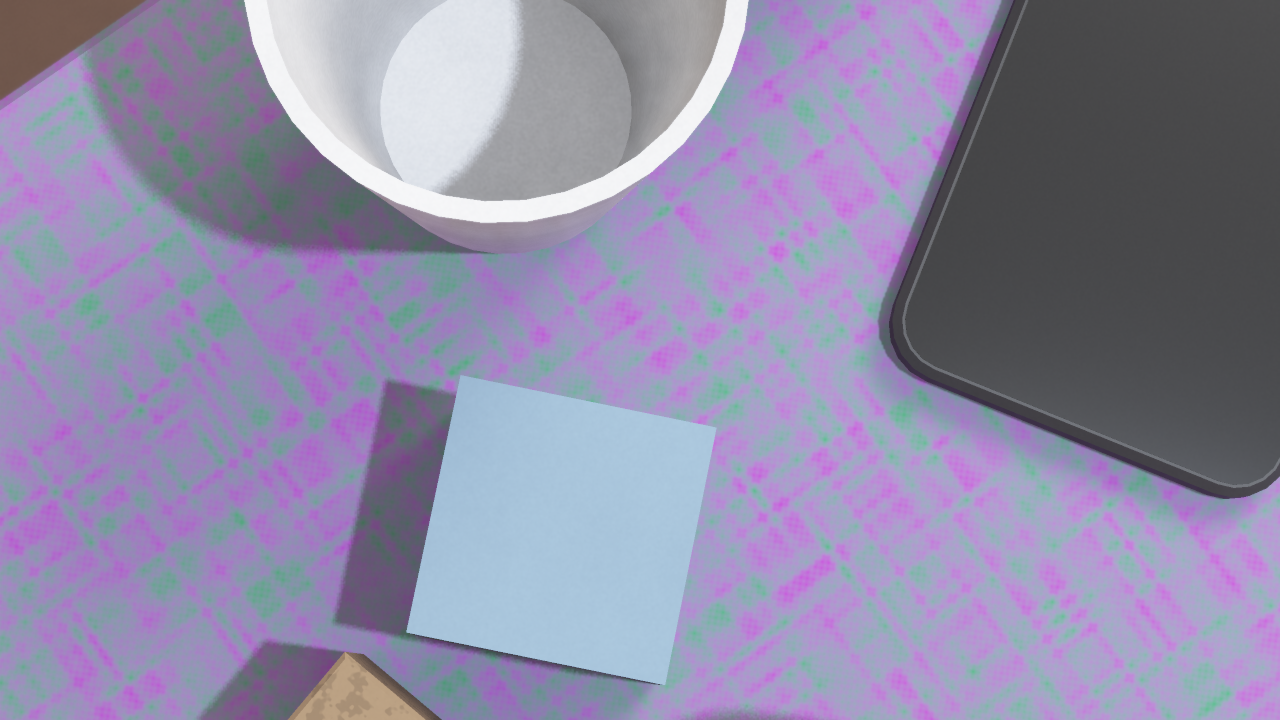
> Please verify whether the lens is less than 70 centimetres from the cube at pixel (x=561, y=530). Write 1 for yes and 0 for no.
1
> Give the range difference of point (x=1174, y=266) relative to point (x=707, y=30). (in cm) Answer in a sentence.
Along the optical axis, point (x=1174, y=266) is offset behind point (x=707, y=30) by 7.5 centimetres.
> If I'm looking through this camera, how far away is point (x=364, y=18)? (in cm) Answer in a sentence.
In this image, the depth of point (x=364, y=18) is roughly 45.9 centimetres.
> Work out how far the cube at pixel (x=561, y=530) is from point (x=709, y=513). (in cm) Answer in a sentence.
Going straight from the cube at pixel (x=561, y=530) to point (x=709, y=513) covers 4.9 centimetres.
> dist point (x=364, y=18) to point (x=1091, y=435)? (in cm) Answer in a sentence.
As the crow flies, point (x=364, y=18) to point (x=1091, y=435) is 14.2 centimetres.
